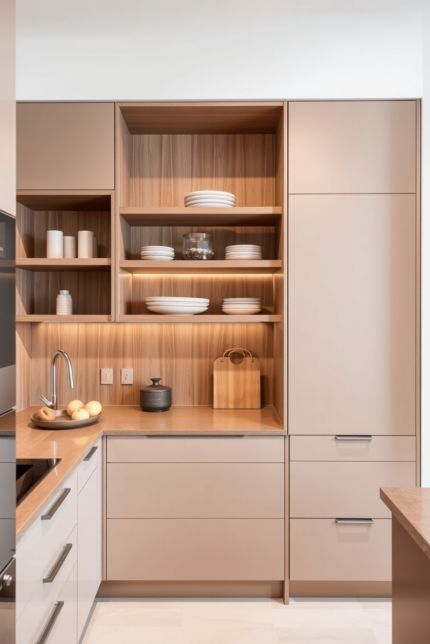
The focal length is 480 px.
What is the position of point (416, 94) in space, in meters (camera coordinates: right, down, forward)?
(0.98, -1.11, 2.33)

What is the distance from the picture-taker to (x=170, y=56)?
93.3 inches

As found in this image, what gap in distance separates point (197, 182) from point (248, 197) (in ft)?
1.02

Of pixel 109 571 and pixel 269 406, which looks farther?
pixel 269 406

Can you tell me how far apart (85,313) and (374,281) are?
1647 millimetres

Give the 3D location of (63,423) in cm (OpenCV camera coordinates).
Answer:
(-71, 48, 224)

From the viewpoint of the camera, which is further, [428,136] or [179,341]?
[179,341]

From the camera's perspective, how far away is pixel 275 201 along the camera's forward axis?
2.75 meters

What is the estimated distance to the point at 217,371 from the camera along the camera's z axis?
2.71 meters

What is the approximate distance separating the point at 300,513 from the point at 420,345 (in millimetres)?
1016

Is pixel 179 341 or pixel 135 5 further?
pixel 179 341

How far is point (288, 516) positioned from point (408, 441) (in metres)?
0.69

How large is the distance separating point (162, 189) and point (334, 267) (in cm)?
112

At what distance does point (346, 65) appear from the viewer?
2.34 m

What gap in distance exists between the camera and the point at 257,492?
2.31 m

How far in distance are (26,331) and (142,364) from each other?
691mm

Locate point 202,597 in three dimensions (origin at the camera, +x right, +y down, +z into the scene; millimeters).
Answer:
(-62, 1388, 2393)

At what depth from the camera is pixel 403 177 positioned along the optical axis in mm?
2338

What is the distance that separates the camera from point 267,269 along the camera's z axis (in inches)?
103

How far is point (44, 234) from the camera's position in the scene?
2779mm

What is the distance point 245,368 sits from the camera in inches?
107
